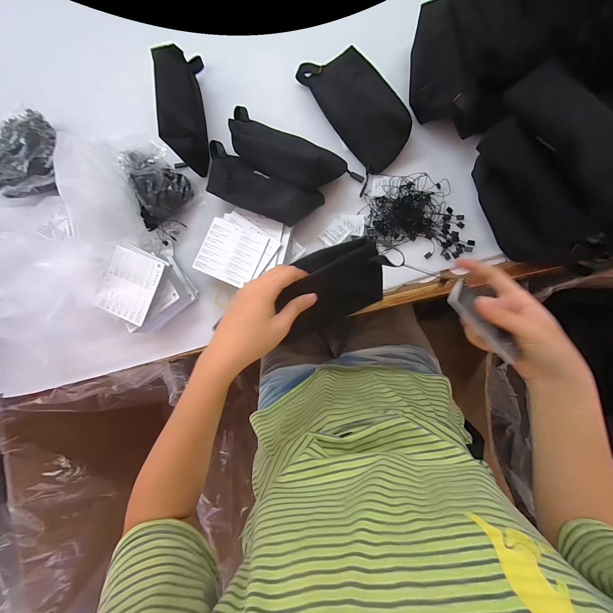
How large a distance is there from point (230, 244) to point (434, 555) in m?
0.418

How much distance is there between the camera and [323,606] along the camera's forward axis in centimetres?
16.7

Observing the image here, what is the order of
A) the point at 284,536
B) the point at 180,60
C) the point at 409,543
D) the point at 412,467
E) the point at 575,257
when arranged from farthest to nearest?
the point at 180,60 → the point at 575,257 → the point at 412,467 → the point at 284,536 → the point at 409,543

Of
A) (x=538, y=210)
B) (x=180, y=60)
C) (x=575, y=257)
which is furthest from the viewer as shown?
(x=180, y=60)

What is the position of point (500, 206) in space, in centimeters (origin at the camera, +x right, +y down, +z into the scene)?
(26.1, -13.6, 35.5)

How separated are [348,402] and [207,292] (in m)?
0.290

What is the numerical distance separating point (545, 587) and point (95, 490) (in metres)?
0.971

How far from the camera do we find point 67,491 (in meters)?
0.672

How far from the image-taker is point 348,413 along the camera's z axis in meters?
0.341

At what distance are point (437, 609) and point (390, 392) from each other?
0.749 ft

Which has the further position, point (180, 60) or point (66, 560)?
point (66, 560)

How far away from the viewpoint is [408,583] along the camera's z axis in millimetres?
175

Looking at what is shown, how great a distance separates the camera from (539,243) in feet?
1.148

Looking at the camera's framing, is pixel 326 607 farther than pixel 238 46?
No

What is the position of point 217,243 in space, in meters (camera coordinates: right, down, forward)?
(-0.142, -0.100, 0.422)

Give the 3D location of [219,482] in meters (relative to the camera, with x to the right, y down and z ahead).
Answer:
(-0.206, 0.416, 0.621)

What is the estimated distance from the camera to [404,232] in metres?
0.403

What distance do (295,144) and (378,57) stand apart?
0.687 ft

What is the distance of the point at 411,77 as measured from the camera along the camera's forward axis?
0.409 metres

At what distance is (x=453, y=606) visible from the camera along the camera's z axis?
162 mm

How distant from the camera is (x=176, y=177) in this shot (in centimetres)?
44.7

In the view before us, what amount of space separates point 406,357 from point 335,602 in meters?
0.349

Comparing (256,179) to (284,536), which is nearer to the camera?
(284,536)
